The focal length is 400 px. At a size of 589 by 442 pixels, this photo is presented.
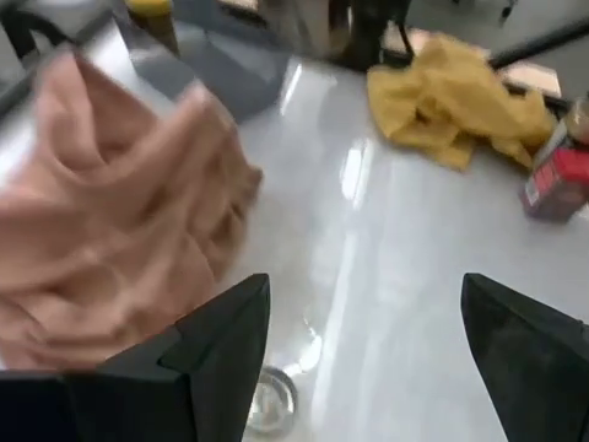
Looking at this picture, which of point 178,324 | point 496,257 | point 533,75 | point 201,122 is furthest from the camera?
point 533,75

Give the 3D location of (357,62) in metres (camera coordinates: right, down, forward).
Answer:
(0.099, -0.246, 0.609)

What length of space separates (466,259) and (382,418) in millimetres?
203

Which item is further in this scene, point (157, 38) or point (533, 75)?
point (533, 75)

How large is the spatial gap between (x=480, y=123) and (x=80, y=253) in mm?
480

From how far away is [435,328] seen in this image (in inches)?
15.17

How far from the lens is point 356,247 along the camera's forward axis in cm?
43.2

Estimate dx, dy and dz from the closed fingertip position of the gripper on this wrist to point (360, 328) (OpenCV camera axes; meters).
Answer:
(0.043, 0.084, 0.271)

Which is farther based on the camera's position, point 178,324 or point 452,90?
point 452,90

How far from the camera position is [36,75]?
51.2cm

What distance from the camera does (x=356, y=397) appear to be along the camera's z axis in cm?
34.2

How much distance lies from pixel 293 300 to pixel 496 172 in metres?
0.343

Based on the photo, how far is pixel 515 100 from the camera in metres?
0.503

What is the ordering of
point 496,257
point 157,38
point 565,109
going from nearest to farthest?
point 496,257, point 157,38, point 565,109

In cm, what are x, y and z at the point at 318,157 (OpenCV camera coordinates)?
(3.1, -8.0, 50.4)

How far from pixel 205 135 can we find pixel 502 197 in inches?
14.92

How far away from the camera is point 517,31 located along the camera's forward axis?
8.266 feet

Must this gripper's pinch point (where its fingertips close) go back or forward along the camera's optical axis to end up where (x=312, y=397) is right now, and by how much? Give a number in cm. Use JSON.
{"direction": "forward", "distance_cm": 23.2}

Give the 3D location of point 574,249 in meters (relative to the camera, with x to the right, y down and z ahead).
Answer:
(0.352, 0.036, 0.463)

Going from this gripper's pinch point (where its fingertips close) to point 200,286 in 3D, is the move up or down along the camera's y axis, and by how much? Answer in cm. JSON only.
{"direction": "down", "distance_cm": 3.6}

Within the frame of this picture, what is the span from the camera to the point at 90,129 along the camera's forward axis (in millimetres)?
313

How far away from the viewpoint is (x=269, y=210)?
448 mm

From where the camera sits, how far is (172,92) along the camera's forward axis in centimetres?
51.0

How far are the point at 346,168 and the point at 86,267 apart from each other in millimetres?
302

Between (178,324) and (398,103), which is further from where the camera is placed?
(398,103)

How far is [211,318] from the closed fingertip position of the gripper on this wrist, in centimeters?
4.8

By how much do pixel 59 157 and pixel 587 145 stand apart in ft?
1.778
